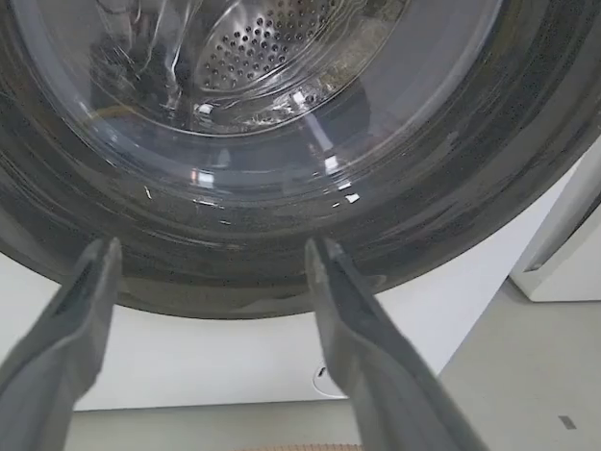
deeper object, pixel x=196, y=75 vs pixel x=77, y=86:
pixel x=196, y=75
closest between pixel x=450, y=287 and pixel x=527, y=37:
pixel x=527, y=37
depth reading for pixel x=264, y=142:
38.5 cm
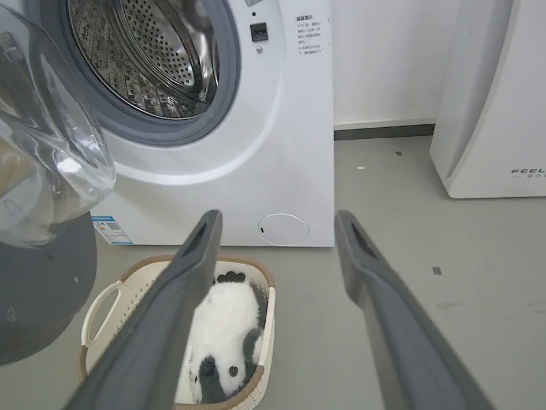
deeper object, pixel x=389, y=226 vs the panda plush at x=228, y=321:
pixel x=389, y=226
closest between pixel x=256, y=285 and pixel x=385, y=73:
pixel x=256, y=285
depth reading for pixel x=147, y=210:
65.4 cm
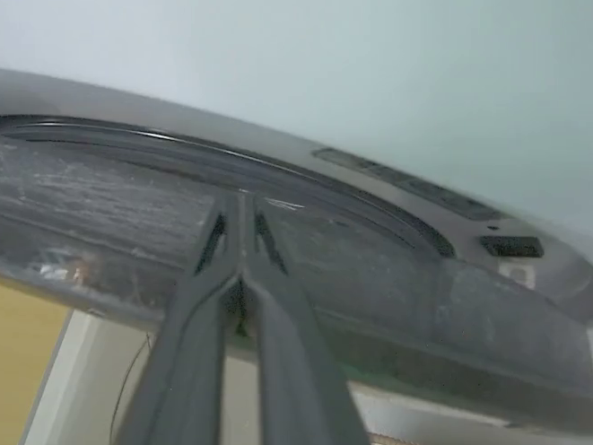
deeper object, pixel x=453, y=435 vs pixel x=100, y=388:
pixel x=100, y=388
closest between pixel x=73, y=374 and pixel x=510, y=443:
pixel x=510, y=443
depth reading for pixel x=100, y=420:
105.6 cm
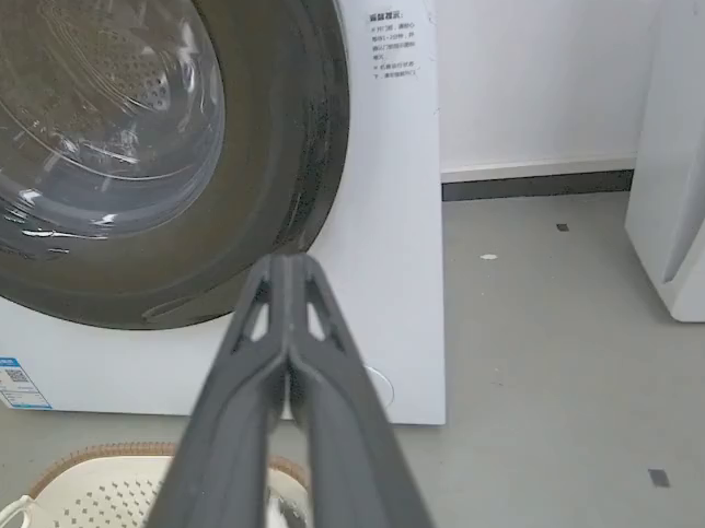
deeper object, pixel x=3, y=432 vs pixel x=404, y=20:
pixel x=3, y=432
closest between pixel x=586, y=314 and pixel x=562, y=447:
pixel x=562, y=447
depth reading for pixel x=295, y=155:
39.0 cm
